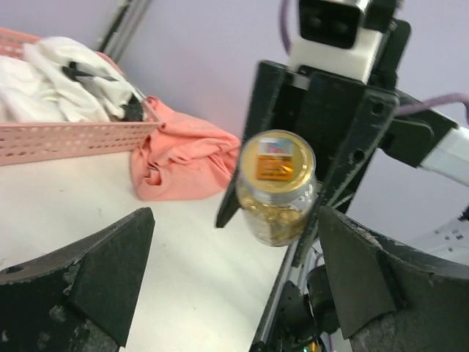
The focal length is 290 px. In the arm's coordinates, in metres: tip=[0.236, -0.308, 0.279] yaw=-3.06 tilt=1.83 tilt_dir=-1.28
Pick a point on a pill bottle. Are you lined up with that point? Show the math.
Pill bottle: pixel (275, 181)
Spot straight below the gripper: (234, 212)
Error right in the image: about 0.007 m
Error up in the image: about 0.005 m
Image right, in the arm's axes = (cos(yaw), sin(yaw)) = (cos(-3.06), sin(-3.06)) = (-0.997, -0.082)
Image up, in the arm's axes = (-sin(yaw), cos(yaw)) = (0.082, -0.997)
Move = error right * image right + error up * image up = 0.007 * (-0.997, -0.082) + 0.005 * (0.082, -0.997) = (-0.007, -0.006) m
New position = tip + move = (0.236, -0.308) + (-0.007, -0.006) = (0.229, -0.314) m
Distance to move = sqrt((-0.007)^2 + (-0.006)^2) = 0.009 m
Lined up (within 0.02 m)? 0.009 < 0.02, so yes
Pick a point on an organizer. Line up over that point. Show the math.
Organizer: pixel (25, 142)
Spot straight below the gripper: (234, 212)
Error right in the image: about -0.182 m
Error up in the image: about 0.218 m
Image right, in the arm's axes = (cos(yaw), sin(yaw)) = (cos(-3.06), sin(-3.06)) = (-0.997, -0.082)
Image up, in the arm's axes = (-sin(yaw), cos(yaw)) = (0.082, -0.997)
Move = error right * image right + error up * image up = -0.182 * (-0.997, -0.082) + 0.218 * (0.082, -0.997) = (0.199, -0.202) m
New position = tip + move = (0.236, -0.308) + (0.199, -0.202) = (0.435, -0.510) m
Distance to move = sqrt(0.199^2 + (-0.202)^2) = 0.284 m
Lined up already (within 0.02 m)? 0.284 >= 0.02, so no
